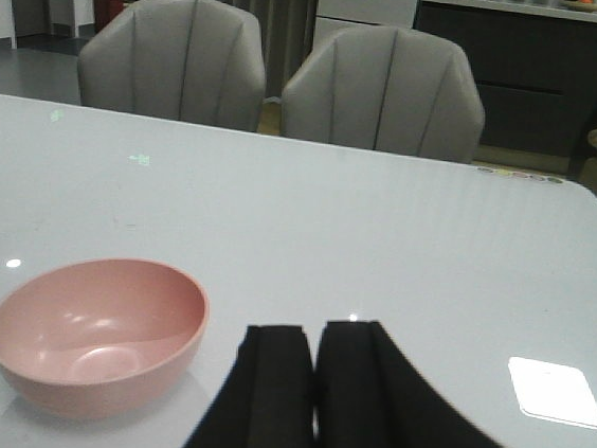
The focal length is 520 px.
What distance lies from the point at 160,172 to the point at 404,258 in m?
0.358

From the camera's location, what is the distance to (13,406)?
34.0cm

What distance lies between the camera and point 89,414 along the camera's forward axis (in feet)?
1.013

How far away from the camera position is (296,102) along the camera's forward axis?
4.076ft

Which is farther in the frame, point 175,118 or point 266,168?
point 175,118

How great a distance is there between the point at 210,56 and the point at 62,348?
113.8 cm

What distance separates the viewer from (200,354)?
40.1 centimetres

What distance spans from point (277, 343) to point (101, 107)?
139.7cm

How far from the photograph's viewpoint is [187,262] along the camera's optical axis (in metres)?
0.518

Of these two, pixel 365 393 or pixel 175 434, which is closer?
pixel 365 393

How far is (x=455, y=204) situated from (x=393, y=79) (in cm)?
67.0

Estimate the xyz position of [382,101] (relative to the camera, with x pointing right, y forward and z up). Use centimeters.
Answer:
(21.5, 132.9, 31.3)

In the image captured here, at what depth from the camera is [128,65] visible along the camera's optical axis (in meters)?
1.377

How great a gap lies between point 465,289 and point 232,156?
16.69 inches

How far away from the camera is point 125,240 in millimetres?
542

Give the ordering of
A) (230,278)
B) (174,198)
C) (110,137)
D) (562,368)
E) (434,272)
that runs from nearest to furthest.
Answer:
(562,368)
(230,278)
(434,272)
(174,198)
(110,137)

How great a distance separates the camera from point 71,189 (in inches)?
25.22

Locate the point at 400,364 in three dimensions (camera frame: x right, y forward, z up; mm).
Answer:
(18, 95, -25)

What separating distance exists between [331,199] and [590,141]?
4.113ft

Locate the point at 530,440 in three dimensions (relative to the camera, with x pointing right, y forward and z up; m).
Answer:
(0.160, 0.363, -0.149)

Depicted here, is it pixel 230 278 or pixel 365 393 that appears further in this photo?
pixel 230 278

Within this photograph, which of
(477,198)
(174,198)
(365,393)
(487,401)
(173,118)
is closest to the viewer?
(365,393)

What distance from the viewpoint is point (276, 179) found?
743 mm
